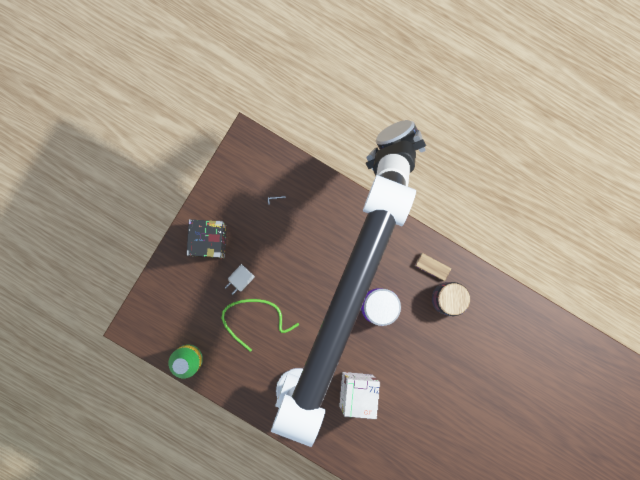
Can you tell how far the bottle at pixel column 185, row 361 is from the camera? Use cm. Roughly is fine. Don't use digits. Answer: two hundred sixty-three centimetres
The surface at column 601, row 101: how much farther than the surface at column 341, row 307? Use cm. Roughly is fine. Don't use digits. Answer: one hundred twenty-one centimetres
How far is the box at pixel column 206, row 239 from me, looking through this camera? Use cm. Roughly is fine. Don't use digits. Answer: two hundred sixty-five centimetres
Given the surface at column 378, row 239 and the surface at column 269, row 427, return the one closer to the camera. Answer: the surface at column 378, row 239
In the actual world, the box at pixel column 206, row 239 is how far from the bottle at pixel column 185, row 361? Use cm. Roughly is fine. Don't use digits. Answer: twenty-four centimetres
Measure the surface at column 194, row 360 to the can at pixel column 381, row 307, straight line. Use cm. Roughly is fine. Don't use digits. Answer: thirty-nine centimetres
Would you say the can at pixel column 381, row 307 or the surface at column 75, row 222 is farther from the camera? Answer: the surface at column 75, row 222
